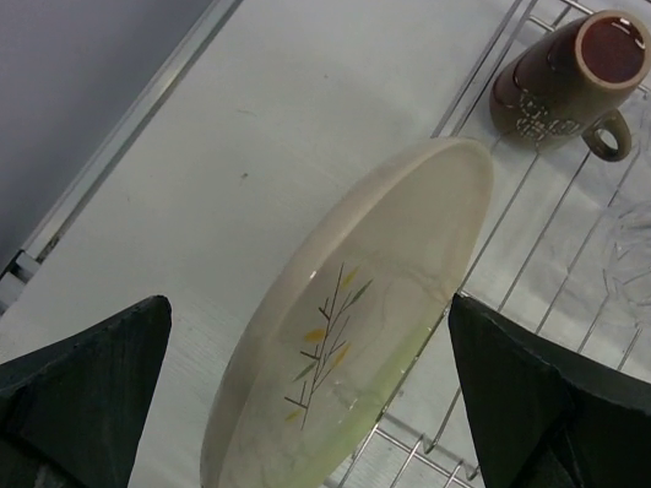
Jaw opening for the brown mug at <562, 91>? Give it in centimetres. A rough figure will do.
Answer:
Probably around 7 cm.
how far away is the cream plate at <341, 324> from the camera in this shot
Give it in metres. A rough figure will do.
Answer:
Around 0.19 m.
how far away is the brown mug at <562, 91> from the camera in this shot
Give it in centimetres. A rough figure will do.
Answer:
I'd say 26 cm.
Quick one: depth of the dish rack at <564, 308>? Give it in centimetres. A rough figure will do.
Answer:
It's about 34 cm away.
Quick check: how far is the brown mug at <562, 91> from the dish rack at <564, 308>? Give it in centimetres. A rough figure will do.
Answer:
Estimated: 16 cm.
